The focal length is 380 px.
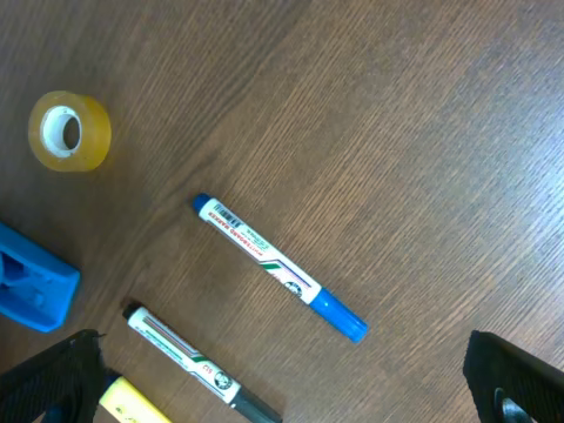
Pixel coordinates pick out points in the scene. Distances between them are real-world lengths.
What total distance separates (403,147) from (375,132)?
0.77 inches

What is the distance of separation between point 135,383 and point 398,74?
29.5 centimetres

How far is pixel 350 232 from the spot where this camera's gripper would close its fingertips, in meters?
0.158

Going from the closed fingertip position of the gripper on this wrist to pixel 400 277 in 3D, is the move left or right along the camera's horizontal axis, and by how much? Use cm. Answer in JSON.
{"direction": "right", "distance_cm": 7.4}

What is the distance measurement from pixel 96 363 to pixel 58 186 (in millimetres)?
247

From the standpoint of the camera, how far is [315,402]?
26.6 centimetres

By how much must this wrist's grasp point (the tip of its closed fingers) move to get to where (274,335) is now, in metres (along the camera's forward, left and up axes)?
(0.172, 0.007, -0.052)

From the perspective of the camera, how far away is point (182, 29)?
257 millimetres

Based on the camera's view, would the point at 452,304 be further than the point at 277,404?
No

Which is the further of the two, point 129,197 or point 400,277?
point 129,197

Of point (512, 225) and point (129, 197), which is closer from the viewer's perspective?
point (512, 225)

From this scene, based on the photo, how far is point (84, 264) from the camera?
0.981 feet

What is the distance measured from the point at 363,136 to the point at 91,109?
185 millimetres

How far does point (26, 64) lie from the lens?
0.290 meters

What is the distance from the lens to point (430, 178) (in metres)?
0.230

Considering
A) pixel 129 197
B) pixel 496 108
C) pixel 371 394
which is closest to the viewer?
pixel 496 108

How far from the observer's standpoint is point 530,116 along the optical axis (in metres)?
0.213

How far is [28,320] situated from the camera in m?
0.293

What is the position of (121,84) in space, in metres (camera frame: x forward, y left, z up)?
(0.273, 0.114, 0.091)

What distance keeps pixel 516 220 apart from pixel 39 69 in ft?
1.140

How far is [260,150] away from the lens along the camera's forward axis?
254 mm

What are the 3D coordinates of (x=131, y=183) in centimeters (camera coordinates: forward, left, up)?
(28.0, 11.0, 2.0)

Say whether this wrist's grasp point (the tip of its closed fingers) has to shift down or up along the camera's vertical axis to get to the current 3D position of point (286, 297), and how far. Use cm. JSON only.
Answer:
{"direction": "down", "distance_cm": 2.5}

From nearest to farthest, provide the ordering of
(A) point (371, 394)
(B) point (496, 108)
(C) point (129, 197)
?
(B) point (496, 108) < (A) point (371, 394) < (C) point (129, 197)

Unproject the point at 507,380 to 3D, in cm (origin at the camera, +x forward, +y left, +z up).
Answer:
(7.8, -4.7, -3.5)

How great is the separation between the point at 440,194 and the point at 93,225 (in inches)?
9.80

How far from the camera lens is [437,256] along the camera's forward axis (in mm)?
235
